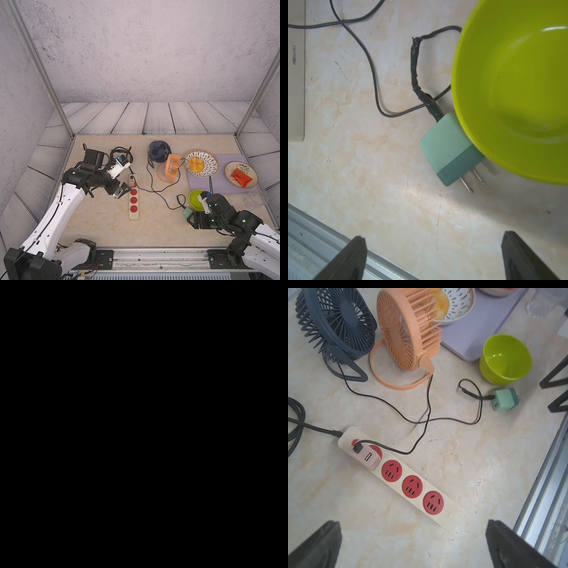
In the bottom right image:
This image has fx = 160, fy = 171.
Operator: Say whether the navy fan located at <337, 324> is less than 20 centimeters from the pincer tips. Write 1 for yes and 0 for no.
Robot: 0
